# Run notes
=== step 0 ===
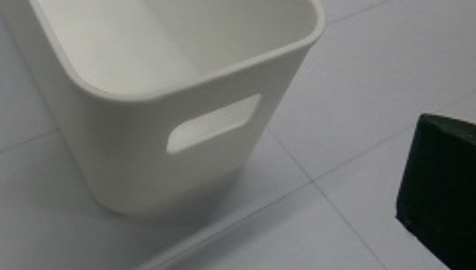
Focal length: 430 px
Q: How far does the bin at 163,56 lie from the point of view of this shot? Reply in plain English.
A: I'd estimate 267 millimetres.
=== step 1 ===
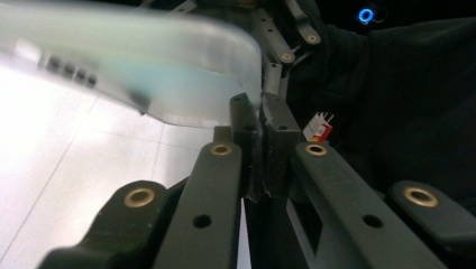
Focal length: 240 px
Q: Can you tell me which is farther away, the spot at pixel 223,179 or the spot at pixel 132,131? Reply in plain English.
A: I think the spot at pixel 132,131.
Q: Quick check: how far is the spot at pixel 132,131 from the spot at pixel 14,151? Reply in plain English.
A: 115 millimetres
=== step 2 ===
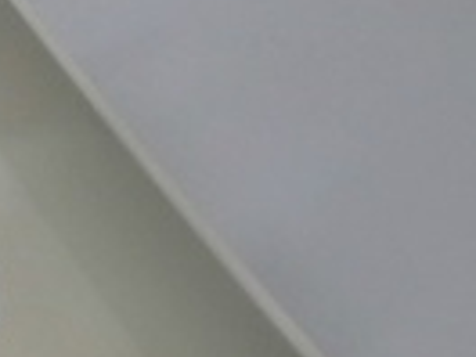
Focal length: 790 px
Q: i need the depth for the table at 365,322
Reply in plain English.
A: 245 millimetres.
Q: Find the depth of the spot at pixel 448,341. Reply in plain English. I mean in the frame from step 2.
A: Around 242 millimetres.
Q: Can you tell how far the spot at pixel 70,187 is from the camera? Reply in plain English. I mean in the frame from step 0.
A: Depth: 203 millimetres.
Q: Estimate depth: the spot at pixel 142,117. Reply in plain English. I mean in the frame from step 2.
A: It's about 294 millimetres away.
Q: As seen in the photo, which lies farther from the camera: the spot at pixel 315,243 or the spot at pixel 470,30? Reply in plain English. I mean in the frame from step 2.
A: That's the spot at pixel 470,30.
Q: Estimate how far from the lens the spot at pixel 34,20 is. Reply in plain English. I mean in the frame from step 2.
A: About 184 millimetres from the camera.
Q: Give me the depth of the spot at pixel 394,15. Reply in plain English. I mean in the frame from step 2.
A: It's roughly 337 millimetres from the lens.
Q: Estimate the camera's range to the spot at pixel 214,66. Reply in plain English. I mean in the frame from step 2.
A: I'd estimate 312 millimetres.
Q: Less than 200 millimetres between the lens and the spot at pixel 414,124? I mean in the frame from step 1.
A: No.
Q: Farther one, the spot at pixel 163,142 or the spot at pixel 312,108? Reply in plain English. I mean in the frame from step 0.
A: I'd go with the spot at pixel 312,108.
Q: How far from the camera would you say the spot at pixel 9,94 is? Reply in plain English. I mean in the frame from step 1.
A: Roughly 287 millimetres from the viewpoint.
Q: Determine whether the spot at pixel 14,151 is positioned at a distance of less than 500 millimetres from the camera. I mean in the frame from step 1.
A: Yes.
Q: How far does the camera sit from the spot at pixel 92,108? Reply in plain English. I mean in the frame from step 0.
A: It's about 128 millimetres away.
